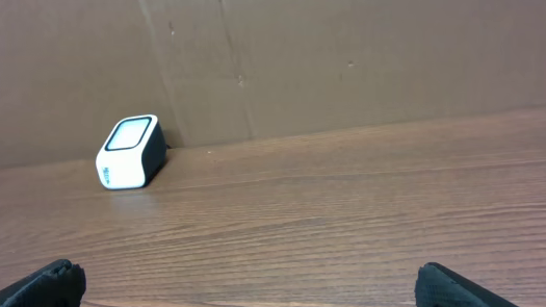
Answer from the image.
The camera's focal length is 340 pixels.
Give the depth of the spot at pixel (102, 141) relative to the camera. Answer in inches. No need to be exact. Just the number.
29
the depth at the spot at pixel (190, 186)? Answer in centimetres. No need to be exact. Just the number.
53
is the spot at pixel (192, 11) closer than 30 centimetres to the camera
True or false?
false
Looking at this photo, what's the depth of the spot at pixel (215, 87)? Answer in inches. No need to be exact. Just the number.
25
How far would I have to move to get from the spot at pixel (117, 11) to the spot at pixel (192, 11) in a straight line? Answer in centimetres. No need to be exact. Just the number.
14
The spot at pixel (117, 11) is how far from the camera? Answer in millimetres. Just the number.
585
